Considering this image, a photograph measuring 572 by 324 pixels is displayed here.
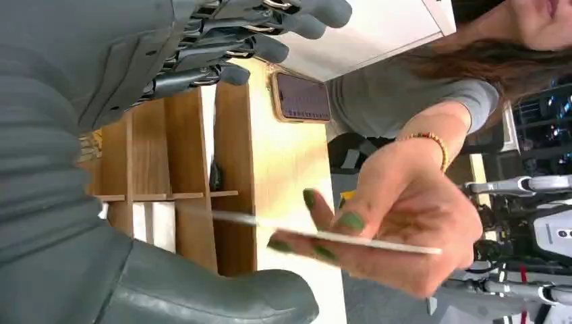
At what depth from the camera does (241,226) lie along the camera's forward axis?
8.76 inches

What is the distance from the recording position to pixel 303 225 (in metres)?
0.483

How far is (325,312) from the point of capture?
512 mm

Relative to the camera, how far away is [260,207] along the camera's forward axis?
0.411 m
